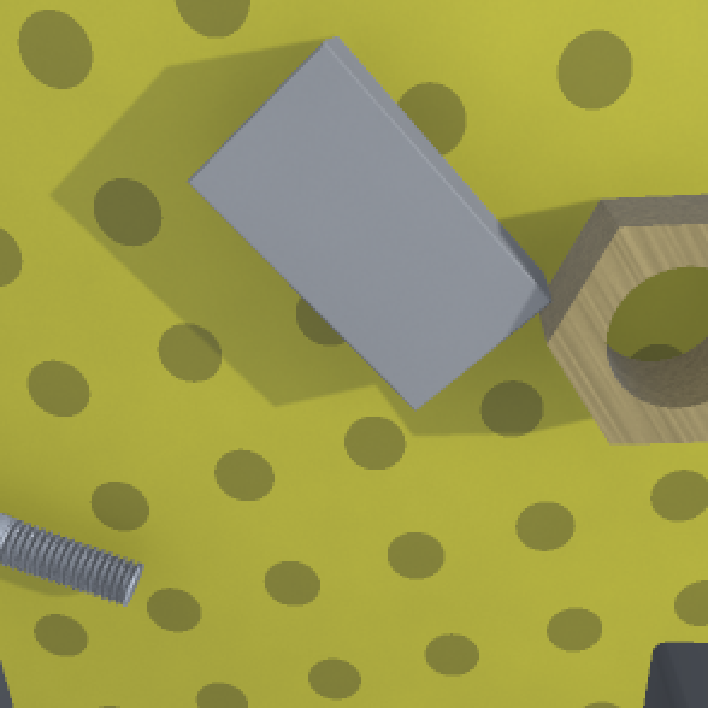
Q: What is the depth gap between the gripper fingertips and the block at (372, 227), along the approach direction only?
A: 6 cm
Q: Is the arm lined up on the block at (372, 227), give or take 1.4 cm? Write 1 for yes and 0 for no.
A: 0
